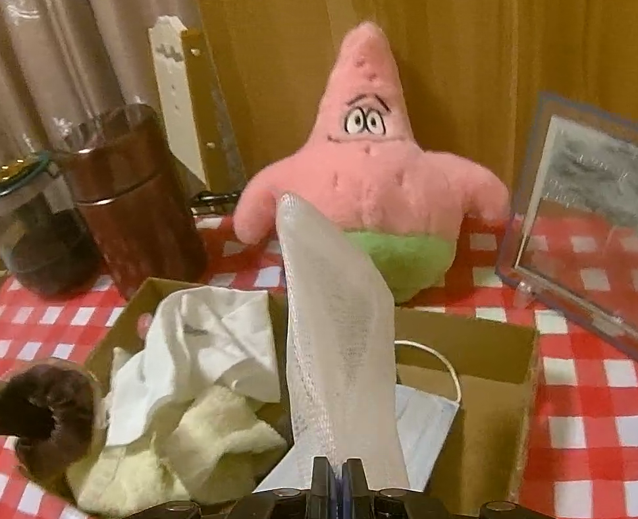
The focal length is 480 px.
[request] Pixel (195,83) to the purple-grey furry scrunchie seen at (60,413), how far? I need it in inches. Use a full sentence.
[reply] The segment joining pixel (195,83) and the purple-grey furry scrunchie seen at (60,413) has a length of 34.4 inches.
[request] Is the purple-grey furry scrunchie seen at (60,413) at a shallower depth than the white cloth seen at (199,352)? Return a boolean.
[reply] true
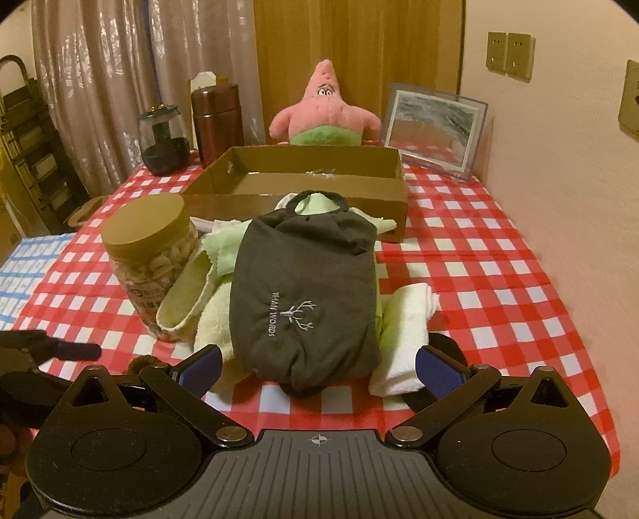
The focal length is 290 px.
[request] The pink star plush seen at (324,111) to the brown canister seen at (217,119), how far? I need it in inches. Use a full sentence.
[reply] The segment joining the pink star plush seen at (324,111) and the brown canister seen at (217,119) has a length of 9.0 inches.
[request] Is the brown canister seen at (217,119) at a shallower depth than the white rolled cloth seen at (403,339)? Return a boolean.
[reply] false
